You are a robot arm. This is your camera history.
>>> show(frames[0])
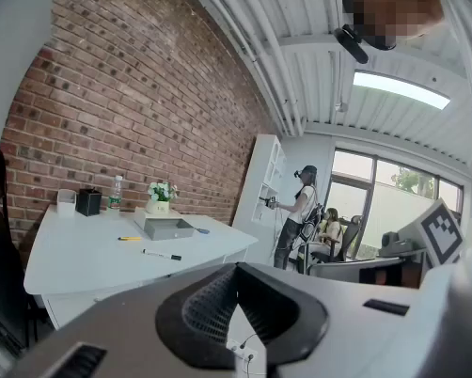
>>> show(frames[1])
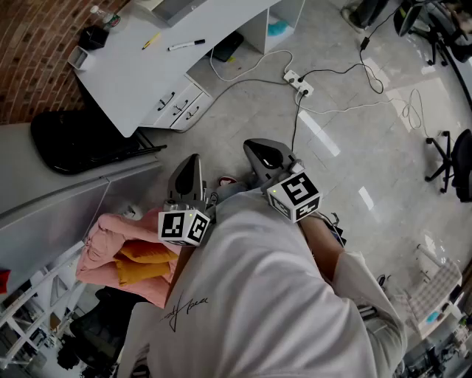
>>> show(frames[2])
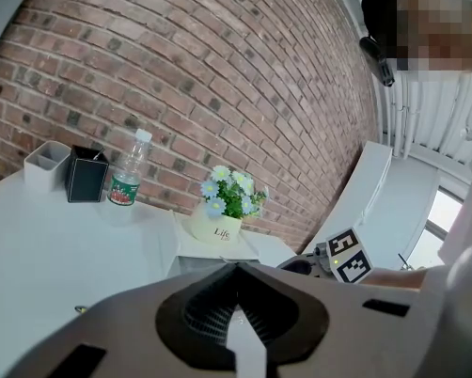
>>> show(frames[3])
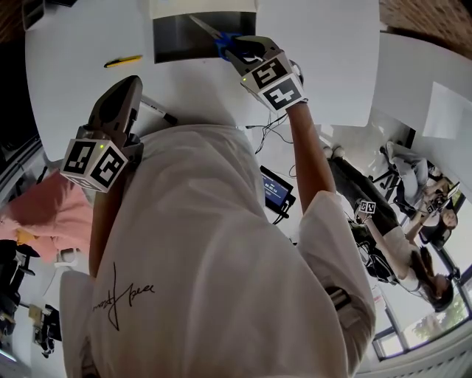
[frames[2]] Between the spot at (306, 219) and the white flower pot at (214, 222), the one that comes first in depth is the white flower pot at (214, 222).
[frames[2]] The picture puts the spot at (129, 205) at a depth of 28 cm.
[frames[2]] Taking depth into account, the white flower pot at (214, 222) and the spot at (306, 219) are 104 cm apart.
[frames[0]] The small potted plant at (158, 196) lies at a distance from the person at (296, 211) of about 133 cm.
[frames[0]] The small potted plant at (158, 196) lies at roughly 71 cm from the camera.
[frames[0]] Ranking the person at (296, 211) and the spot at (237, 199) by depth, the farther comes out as the spot at (237, 199).
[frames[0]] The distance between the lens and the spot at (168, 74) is 77 cm.
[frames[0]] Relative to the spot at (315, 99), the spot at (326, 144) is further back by 54 cm.
